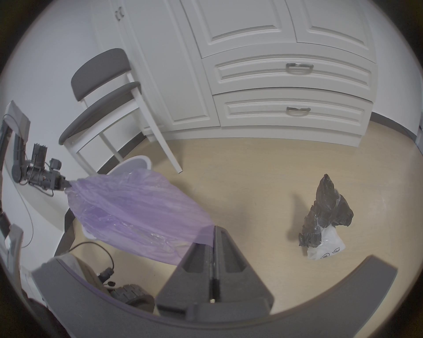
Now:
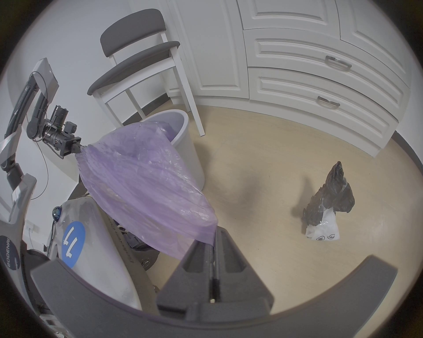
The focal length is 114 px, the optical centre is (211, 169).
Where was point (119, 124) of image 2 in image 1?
[94, 173]
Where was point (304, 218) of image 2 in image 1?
[302, 243]
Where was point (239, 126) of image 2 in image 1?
[215, 156]
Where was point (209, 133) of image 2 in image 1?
[187, 168]
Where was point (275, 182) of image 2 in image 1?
[262, 209]
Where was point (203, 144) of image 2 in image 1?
[182, 181]
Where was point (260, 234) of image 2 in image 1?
[258, 270]
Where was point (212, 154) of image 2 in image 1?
[192, 191]
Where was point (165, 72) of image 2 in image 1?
[137, 111]
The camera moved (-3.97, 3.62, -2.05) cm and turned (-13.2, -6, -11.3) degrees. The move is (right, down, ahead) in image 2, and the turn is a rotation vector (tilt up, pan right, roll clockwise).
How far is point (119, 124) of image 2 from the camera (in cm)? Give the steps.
In image 1: (94, 173)
Lens distortion: too large to triangulate
Depth by eye ≈ 38.9 cm
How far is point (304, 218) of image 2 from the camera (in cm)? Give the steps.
In image 1: (302, 243)
Lens distortion: too large to triangulate
Depth by eye ≈ 22.0 cm
